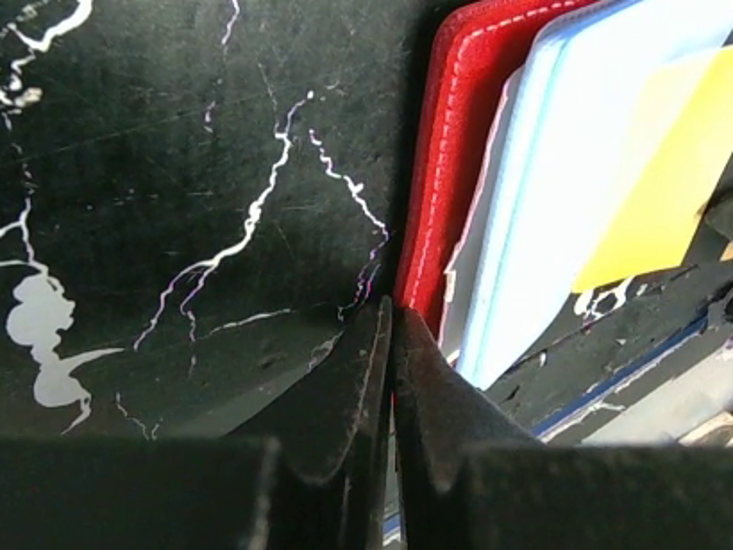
Please verify whether the lens is less than 5 centimetres from the spot at pixel x=176, y=99. Reply YES or NO.
=> NO.
Say the depth of the spot at pixel x=530, y=265. I need it in cm. Roughly is fine. Don't use digits.
=> Fifteen centimetres.
Which is the more faraway one, the spot at pixel x=195, y=172 or the spot at pixel x=122, y=16?
=> The spot at pixel x=195, y=172.
Looking at this photo, what's the depth of the spot at pixel x=274, y=45 in cm? Roughly is fine. Don't use digits.
=> Nine centimetres.
What's the camera's distance to the spot at pixel x=83, y=284 in cm? Roughly is fine. Don't use digits.
=> Ten centimetres.
The spot at pixel x=313, y=109 is less than 4.8 centimetres from camera, true? Reply YES or NO.
=> NO.
What is the Euclidean distance between the spot at pixel x=83, y=284 and the spot at pixel x=274, y=45 in cm? Roughly is fine. Don't use digits.
=> Four centimetres.
